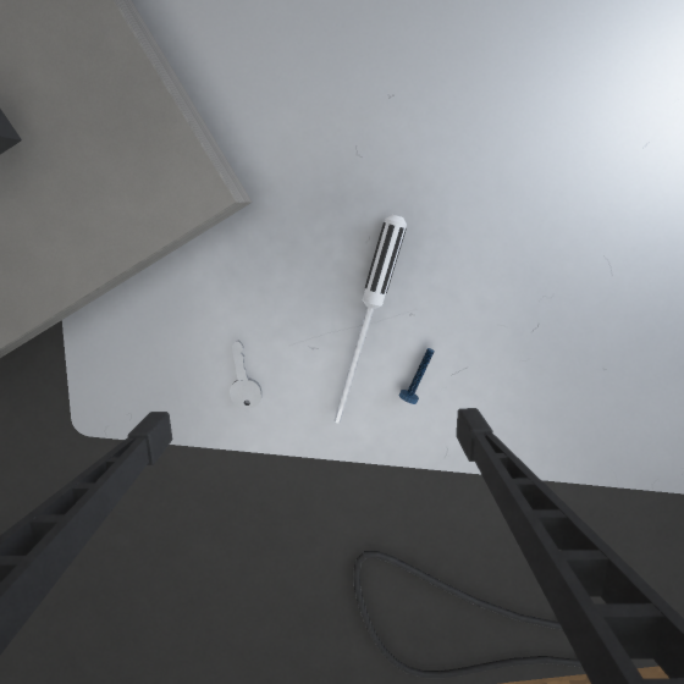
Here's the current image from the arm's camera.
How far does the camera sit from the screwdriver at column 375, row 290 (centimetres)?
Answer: 24.3 cm.
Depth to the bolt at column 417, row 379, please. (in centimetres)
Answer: 26.4 cm.
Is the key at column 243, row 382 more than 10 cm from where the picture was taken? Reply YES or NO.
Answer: YES.
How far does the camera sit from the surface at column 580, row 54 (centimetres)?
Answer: 21.9 cm.
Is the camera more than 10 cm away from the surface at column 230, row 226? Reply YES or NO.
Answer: YES.
